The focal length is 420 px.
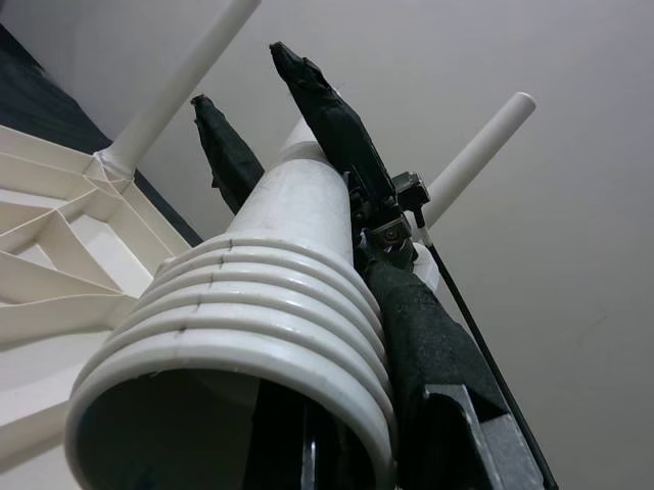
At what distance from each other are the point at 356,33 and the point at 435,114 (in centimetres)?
19.7

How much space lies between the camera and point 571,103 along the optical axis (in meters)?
0.667

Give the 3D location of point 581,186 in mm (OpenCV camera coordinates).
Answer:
(405, -87, 669)

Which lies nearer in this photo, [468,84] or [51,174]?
[51,174]

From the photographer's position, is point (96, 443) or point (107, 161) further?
point (107, 161)

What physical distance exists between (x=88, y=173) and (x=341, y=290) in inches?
18.30

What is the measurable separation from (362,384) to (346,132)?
109 mm

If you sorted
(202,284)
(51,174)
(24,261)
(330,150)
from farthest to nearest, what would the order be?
1. (51,174)
2. (24,261)
3. (330,150)
4. (202,284)

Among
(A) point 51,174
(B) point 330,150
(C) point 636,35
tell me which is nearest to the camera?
(B) point 330,150

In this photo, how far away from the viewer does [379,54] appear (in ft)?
2.333

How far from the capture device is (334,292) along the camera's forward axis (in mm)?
62

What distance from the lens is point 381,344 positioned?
6.5cm

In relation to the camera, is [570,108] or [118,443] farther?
[570,108]

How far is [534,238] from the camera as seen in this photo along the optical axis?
0.681 metres

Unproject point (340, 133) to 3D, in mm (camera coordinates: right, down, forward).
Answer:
(4, -38, 149)

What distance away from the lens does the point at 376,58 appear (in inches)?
28.04

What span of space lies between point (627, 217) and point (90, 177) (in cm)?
76.3

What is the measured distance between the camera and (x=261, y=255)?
0.205 feet

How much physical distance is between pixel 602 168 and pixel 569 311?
23.6cm

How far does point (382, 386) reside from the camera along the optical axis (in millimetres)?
61

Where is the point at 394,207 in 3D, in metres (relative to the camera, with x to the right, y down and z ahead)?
(0.026, -0.013, 0.168)

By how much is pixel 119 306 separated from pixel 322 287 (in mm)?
291

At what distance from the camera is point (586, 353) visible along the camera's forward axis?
675 mm
